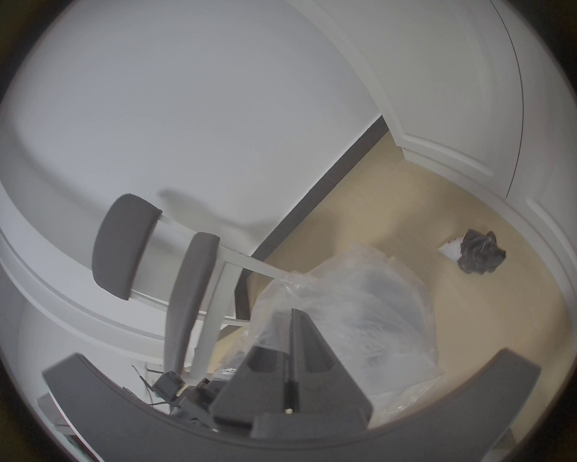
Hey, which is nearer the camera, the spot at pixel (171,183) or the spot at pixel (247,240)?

spot at pixel (171,183)

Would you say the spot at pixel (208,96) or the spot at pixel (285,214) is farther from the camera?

spot at pixel (285,214)

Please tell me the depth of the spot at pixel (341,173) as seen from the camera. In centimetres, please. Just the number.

70

